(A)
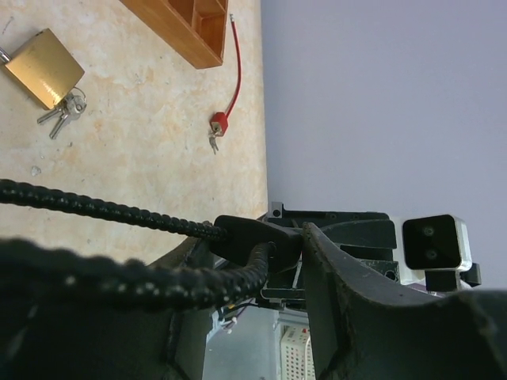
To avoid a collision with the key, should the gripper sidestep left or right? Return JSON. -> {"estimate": "right"}
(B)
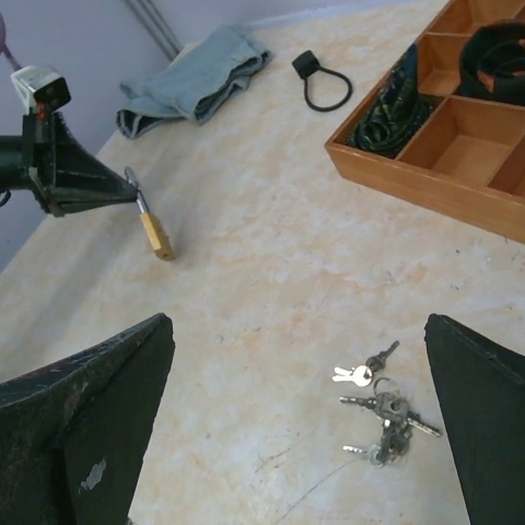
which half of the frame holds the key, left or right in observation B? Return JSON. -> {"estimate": "right"}
